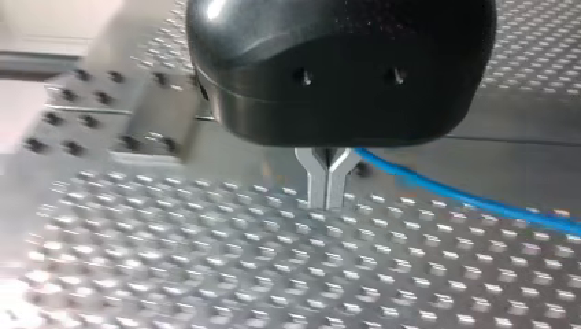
Of the point at (521, 106) and the point at (328, 243), the one farther from the camera is the point at (521, 106).
Looking at the point at (489, 170) and the point at (19, 278), the camera sits closer to the point at (19, 278).
The point at (208, 305) has a depth from the camera of 23 cm.
The distance from the camera to the point at (128, 187) is 28 cm.
